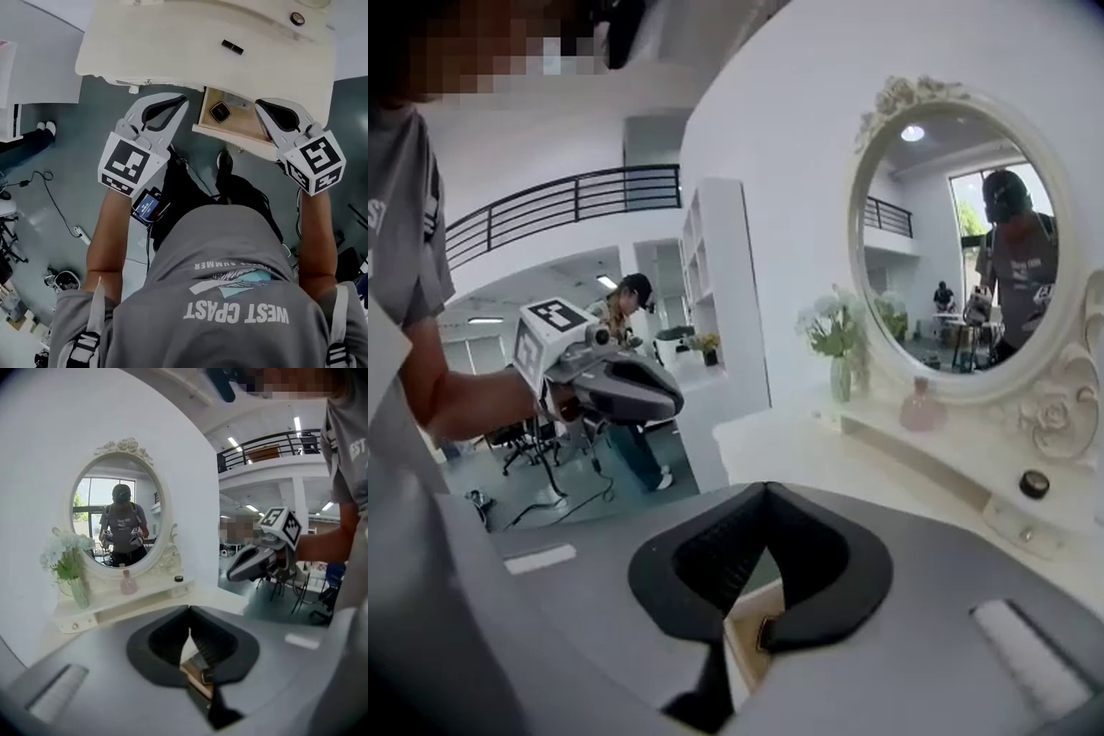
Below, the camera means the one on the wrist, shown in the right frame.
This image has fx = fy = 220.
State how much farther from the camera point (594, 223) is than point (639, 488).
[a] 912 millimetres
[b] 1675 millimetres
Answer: a
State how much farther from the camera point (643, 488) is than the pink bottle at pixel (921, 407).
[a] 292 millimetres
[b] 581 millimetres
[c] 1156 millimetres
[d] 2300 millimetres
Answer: c
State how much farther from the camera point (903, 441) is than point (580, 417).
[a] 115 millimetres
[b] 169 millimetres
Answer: a
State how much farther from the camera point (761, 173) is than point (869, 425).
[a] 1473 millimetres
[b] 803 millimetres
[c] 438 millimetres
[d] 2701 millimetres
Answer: c
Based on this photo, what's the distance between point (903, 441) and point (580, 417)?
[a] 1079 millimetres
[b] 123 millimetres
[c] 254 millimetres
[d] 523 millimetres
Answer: d
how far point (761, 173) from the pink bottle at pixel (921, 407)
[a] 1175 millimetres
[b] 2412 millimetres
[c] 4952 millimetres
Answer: a
